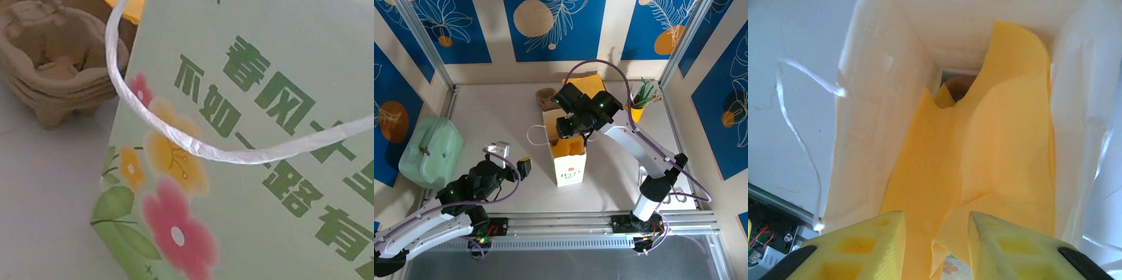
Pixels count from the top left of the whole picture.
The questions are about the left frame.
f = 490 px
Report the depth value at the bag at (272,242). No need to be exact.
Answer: Close to 22 cm.
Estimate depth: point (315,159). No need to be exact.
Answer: The camera is 19 cm from point (315,159).
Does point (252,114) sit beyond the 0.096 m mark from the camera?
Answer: yep
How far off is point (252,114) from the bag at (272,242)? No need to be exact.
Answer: Roughly 6 cm in a straight line.
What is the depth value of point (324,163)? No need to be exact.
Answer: Maybe 18 cm.
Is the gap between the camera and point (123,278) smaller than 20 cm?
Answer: nope
